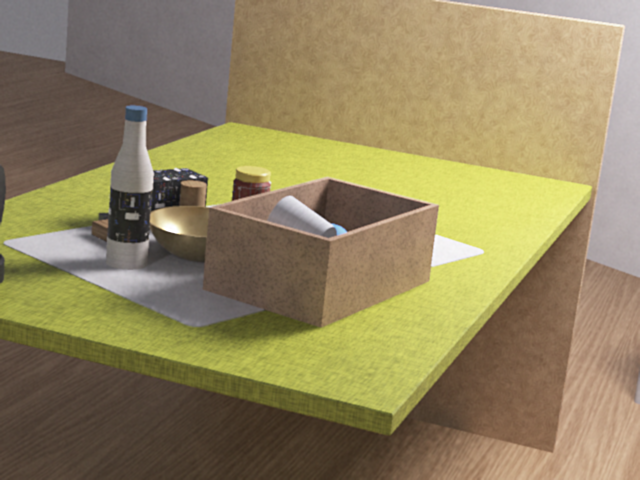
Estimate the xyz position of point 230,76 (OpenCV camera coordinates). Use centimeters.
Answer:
(-20.2, -37.0, 298.5)

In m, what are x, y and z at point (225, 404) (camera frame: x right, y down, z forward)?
(-0.214, 0.372, 2.988)

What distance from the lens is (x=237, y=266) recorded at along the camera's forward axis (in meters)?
1.808

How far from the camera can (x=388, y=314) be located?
1.834m

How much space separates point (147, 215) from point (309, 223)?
250 millimetres

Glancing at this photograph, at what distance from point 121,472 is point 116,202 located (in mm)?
906

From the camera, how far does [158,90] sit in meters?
6.275

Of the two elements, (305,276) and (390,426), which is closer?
(390,426)

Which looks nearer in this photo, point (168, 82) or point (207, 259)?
point (207, 259)

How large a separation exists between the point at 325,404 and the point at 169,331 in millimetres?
261

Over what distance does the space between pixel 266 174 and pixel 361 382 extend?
642mm

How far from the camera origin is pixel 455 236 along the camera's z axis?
2.263 m

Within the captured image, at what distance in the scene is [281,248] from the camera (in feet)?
5.780

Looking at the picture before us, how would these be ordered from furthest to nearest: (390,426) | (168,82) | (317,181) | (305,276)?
(168,82), (317,181), (305,276), (390,426)

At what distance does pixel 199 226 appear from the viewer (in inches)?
81.24

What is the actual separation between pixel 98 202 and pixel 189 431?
765 millimetres

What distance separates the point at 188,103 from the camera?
6103 mm

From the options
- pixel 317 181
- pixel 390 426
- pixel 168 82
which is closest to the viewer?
pixel 390 426

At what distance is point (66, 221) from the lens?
2.110 meters

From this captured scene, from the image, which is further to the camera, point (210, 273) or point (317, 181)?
point (317, 181)

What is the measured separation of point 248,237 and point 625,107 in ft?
9.039

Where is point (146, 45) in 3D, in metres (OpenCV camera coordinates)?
(-0.829, -0.929, 6.310)

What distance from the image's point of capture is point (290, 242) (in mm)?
1752
